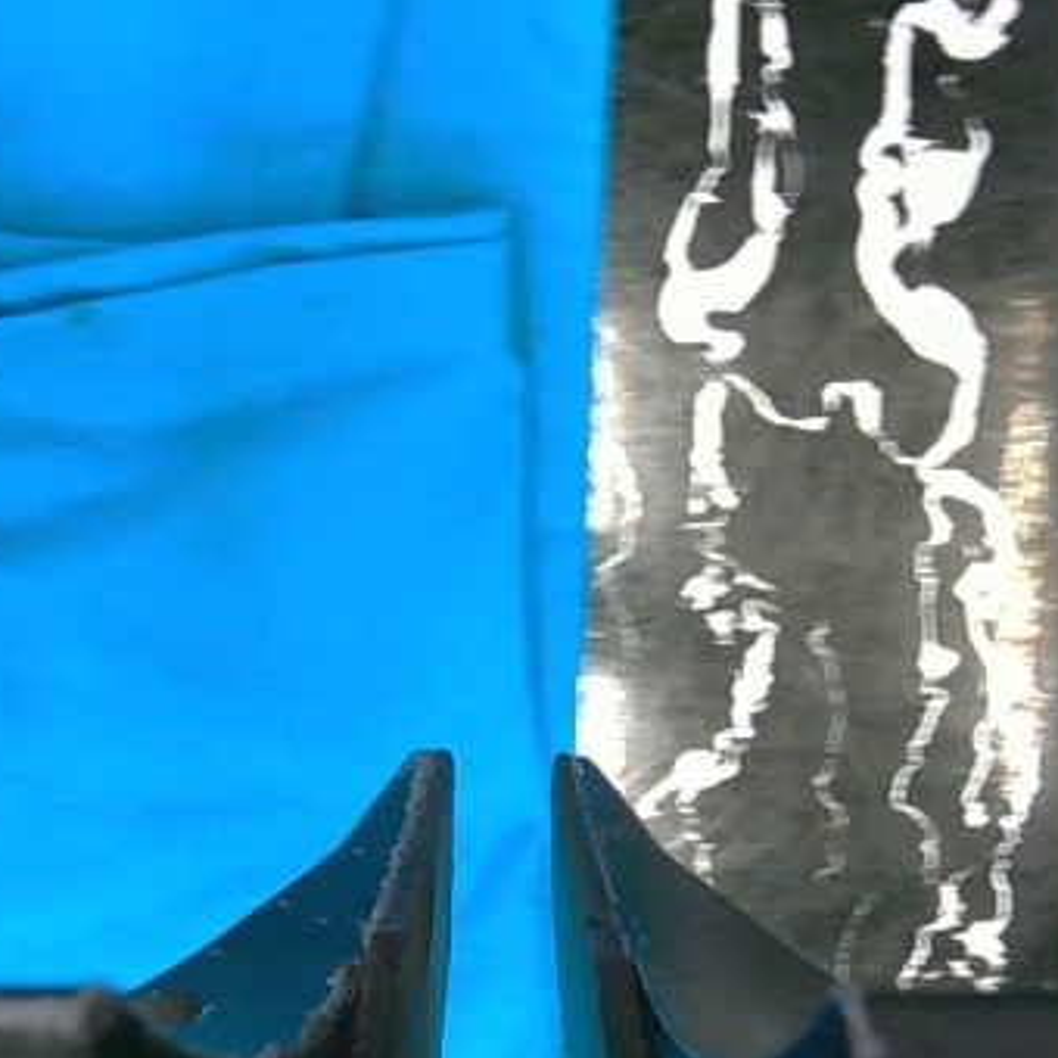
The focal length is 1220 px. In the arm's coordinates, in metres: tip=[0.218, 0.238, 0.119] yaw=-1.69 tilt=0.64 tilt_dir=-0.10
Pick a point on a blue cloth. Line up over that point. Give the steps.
Blue cloth: at (54, 275)
Going straight down, the gripper lands at: (510, 611)
Error right in the image ~ -0.084 m
Error up in the image ~ 0.066 m
Image right, in the arm's axes = (cos(yaw), sin(yaw)) = (cos(-1.69), sin(-1.69)) = (-0.119, -0.993)
Image up, in the arm's axes = (-sin(yaw), cos(yaw)) = (0.993, -0.119)
Move = error right * image right + error up * image up = -0.084 * (-0.119, -0.993) + 0.066 * (0.993, -0.119) = (0.076, 0.076) m
New position = tip + move = (0.218, 0.238) + (0.076, 0.076) = (0.294, 0.314) m
Length of the move = sqrt(0.076**2 + 0.076**2) = 0.107 m
Lined up before the move (within 0.02 m)? 0.107 >= 0.02, so no
